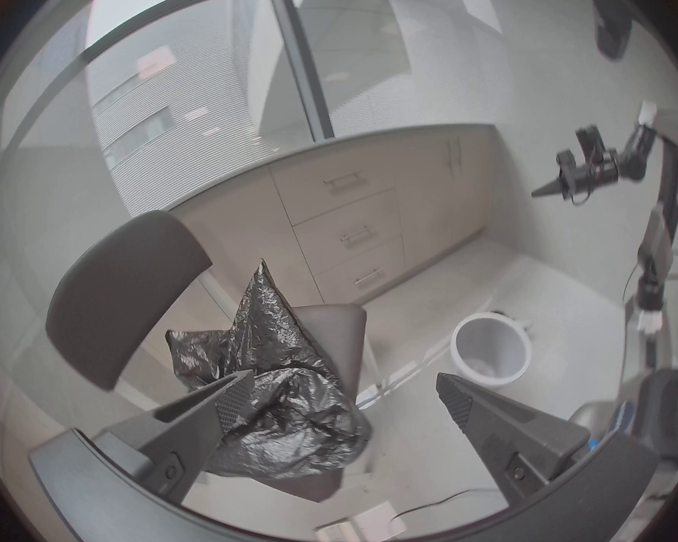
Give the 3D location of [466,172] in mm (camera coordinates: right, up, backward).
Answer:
(673, 526, -878)

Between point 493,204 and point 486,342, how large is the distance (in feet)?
3.240

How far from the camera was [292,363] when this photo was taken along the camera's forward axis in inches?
11.78

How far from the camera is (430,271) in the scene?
44.50 inches

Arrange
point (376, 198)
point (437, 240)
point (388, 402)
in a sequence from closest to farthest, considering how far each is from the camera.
point (388, 402), point (376, 198), point (437, 240)

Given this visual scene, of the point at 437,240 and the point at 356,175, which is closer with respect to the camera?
the point at 356,175

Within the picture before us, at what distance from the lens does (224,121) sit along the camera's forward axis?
30.45 inches

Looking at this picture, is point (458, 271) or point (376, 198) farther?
point (458, 271)

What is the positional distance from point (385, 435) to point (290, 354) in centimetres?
52.1

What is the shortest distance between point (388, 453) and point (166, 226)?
88.6cm

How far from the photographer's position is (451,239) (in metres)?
1.048

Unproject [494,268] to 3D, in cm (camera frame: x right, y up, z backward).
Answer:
(92.6, 2.2, -99.0)

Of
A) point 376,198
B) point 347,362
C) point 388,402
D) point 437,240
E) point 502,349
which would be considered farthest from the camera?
point 437,240

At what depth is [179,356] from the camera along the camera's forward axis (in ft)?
1.083

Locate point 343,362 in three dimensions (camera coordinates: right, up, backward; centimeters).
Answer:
(0.9, -16.3, -33.1)

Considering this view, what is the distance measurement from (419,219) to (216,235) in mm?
846

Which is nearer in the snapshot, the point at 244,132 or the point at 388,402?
the point at 388,402

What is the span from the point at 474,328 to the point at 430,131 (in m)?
0.798

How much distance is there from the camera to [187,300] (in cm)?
60.0

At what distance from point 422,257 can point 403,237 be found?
20.9cm

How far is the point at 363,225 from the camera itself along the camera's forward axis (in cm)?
77.7

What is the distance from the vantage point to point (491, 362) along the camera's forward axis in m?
0.550

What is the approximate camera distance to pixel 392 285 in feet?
3.655
